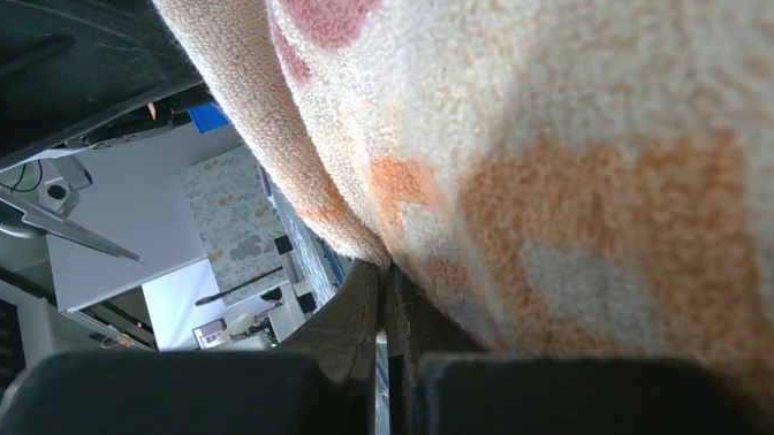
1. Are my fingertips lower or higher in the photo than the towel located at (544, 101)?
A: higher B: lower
B
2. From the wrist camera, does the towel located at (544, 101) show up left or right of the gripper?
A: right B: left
A
